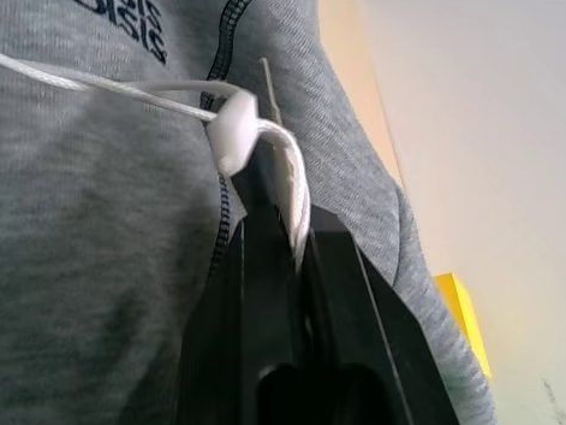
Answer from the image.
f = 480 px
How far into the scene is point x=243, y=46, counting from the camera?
14.0 centimeters
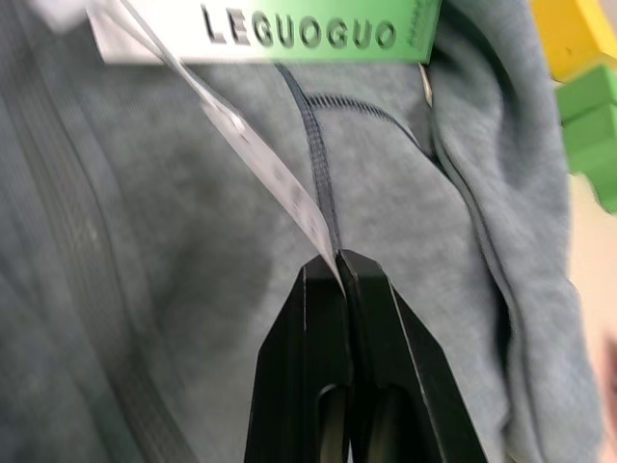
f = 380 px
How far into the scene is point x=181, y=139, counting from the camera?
11.1 centimeters
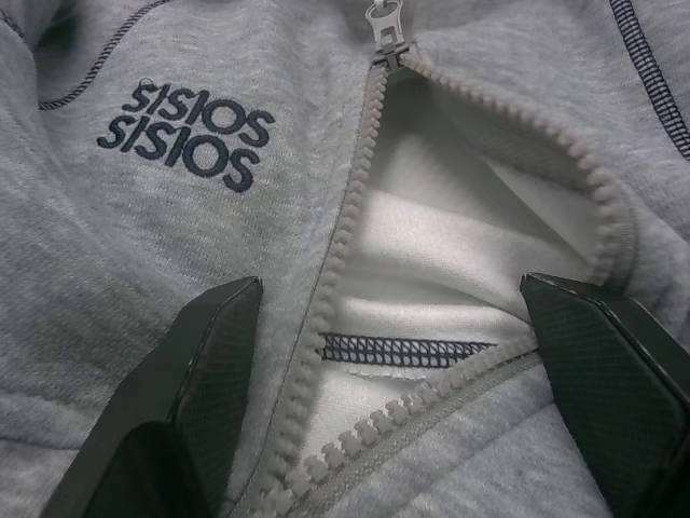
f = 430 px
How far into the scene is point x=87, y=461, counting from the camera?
5.5 centimeters
